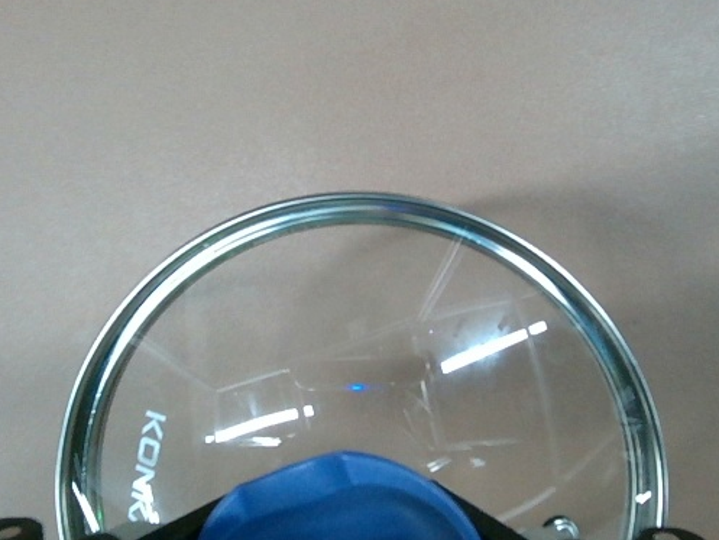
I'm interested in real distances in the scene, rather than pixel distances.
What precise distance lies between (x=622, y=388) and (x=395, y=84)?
17.4cm

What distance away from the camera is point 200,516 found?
11.8 centimetres

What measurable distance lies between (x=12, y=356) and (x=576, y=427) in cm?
28.7

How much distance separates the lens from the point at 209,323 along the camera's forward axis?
26.9 centimetres

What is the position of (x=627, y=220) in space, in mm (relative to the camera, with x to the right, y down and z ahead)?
(128, -24, 263)

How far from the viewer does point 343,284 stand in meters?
0.266

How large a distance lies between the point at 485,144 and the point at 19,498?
0.304 meters

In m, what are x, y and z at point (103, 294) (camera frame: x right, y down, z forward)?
(-0.129, 0.013, 0.289)

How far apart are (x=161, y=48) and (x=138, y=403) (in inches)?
6.70

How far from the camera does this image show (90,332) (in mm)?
291

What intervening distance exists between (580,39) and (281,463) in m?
0.247

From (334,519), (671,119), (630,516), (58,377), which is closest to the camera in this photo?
(334,519)

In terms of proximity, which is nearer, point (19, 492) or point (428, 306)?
point (428, 306)

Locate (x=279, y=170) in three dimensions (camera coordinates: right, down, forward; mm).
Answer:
(-38, -48, 276)

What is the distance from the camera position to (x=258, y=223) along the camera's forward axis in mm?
168

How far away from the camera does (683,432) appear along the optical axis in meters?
0.266

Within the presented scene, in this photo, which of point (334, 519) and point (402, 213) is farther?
point (402, 213)

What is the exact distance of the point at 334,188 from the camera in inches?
10.81

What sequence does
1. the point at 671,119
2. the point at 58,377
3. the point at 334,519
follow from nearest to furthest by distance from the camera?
1. the point at 334,519
2. the point at 671,119
3. the point at 58,377

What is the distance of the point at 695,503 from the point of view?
26.7cm

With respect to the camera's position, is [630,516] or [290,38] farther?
[290,38]

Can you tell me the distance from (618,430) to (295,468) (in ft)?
0.335

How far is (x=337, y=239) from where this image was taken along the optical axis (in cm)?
26.5
